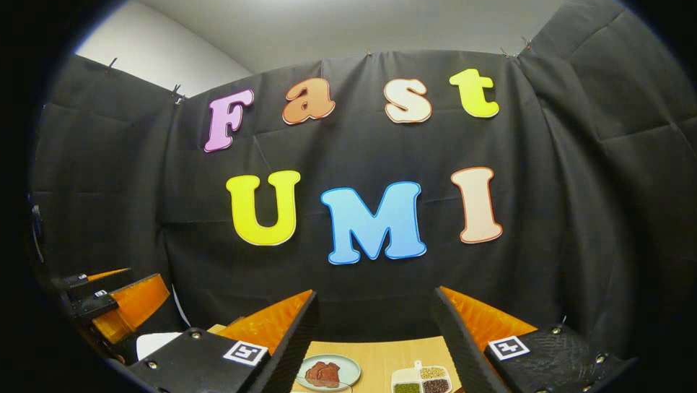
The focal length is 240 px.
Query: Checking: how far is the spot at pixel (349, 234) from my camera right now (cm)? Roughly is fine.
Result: 83 cm.
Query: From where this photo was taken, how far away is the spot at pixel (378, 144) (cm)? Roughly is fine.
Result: 85 cm.
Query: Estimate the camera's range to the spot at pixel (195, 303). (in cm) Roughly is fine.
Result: 78 cm.
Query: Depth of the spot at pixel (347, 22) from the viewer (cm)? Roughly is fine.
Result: 140 cm.
